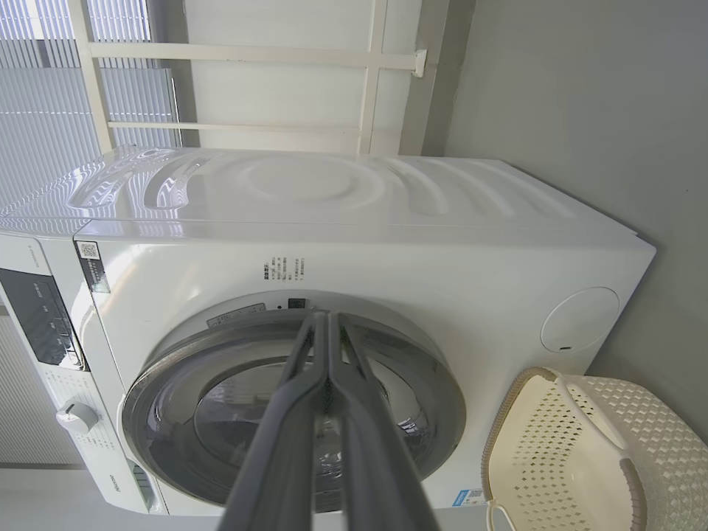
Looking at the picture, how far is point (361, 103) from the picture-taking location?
1084mm

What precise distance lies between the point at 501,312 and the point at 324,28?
94.0cm

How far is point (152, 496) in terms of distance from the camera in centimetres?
58.6

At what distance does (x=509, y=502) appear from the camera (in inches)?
22.39

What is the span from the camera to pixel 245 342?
370mm

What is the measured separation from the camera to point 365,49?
1.031 m

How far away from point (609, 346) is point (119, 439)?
0.724m

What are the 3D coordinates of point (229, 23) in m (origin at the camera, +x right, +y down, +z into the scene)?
(-0.345, -0.680, 0.956)

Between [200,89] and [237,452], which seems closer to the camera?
[237,452]

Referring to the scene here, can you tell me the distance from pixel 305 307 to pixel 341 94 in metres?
0.867

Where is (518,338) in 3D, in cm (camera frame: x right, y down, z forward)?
(21.2, 9.4, 48.7)

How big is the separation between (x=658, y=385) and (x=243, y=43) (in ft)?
3.812

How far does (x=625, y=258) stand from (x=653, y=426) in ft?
0.603

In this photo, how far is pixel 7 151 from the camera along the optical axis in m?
0.980

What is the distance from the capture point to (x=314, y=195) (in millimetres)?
490

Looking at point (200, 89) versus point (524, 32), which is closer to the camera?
point (524, 32)

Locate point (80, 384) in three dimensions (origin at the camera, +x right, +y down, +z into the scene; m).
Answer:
(-0.372, 0.164, 0.447)

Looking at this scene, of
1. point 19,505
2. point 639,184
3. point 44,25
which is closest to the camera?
point 639,184

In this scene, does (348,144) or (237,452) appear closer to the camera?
(237,452)

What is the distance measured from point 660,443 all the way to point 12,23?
61.60 inches

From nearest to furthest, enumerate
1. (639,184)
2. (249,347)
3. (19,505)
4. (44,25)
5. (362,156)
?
1. (249,347)
2. (639,184)
3. (362,156)
4. (44,25)
5. (19,505)

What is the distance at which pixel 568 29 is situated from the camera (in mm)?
613

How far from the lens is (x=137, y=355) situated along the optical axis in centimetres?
42.6
